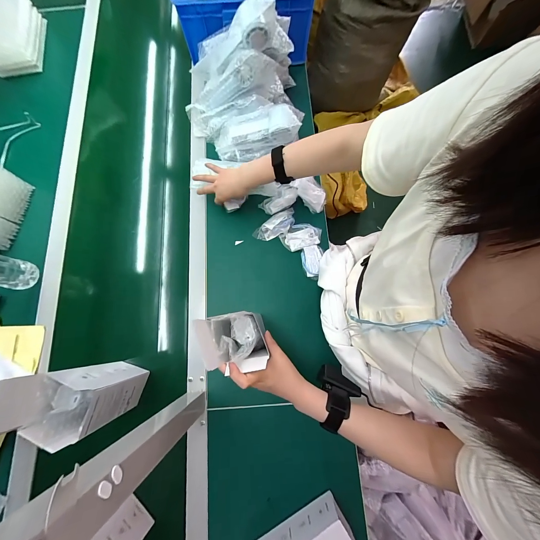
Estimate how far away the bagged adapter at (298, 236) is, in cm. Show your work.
Opposite edges: (281, 242), (321, 230)
True size ~ 10.1 cm
Size in the image = sqrt((321 - 281)**2 + (242 - 230)**2) = 42 px
Focal length ~ 240 px
Distance from the camera = focal length * true size / size in the image = 240 * 10.1 / 42 = 57.7 cm
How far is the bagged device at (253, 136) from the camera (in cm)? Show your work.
Opposite edges: (214, 145), (303, 115)
True size ~ 22.2 cm
Size in the image = sqrt((303 - 214)**2 + (145 - 115)**2) = 94 px
Distance from the camera = focal length * true size / size in the image = 240 * 22.2 / 94 = 56.7 cm
